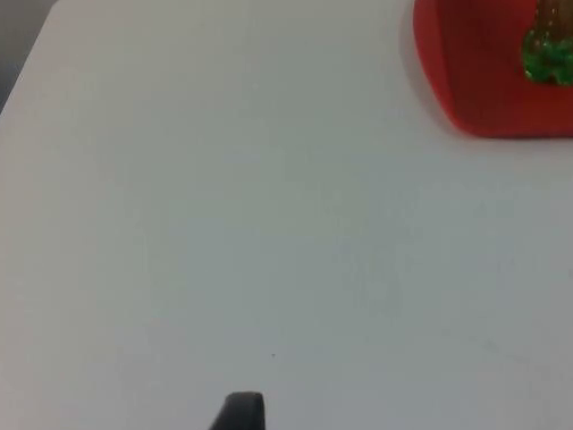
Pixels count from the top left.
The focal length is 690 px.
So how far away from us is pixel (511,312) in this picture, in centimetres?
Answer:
46 cm.
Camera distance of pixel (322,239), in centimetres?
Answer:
51 cm.
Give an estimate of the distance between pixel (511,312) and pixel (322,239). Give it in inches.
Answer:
6 in.
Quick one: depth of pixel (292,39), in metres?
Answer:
0.69 m.
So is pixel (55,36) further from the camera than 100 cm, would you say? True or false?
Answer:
False.
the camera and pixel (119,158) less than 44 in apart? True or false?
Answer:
True.
